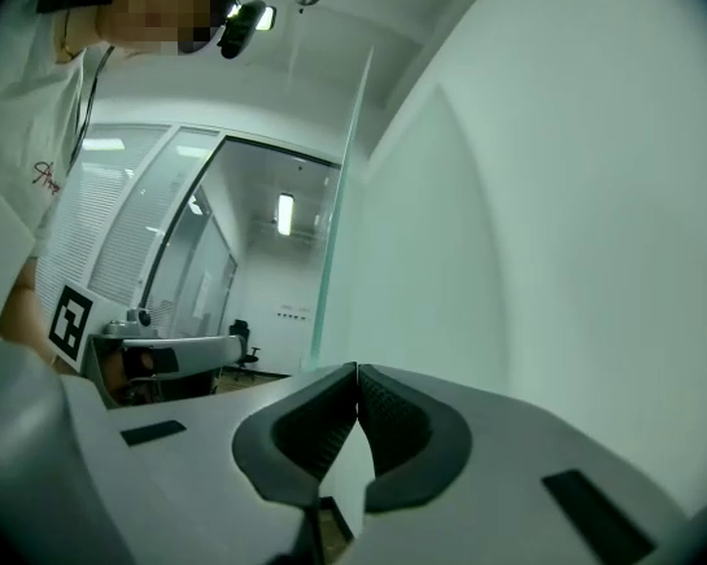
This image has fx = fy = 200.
Measured from the camera, point (x=487, y=188) is 0.39 meters away.
Measured from the camera, point (x=287, y=134) is 1.27 meters away.
Measured from the camera, point (x=313, y=157) is 1.29 meters away.
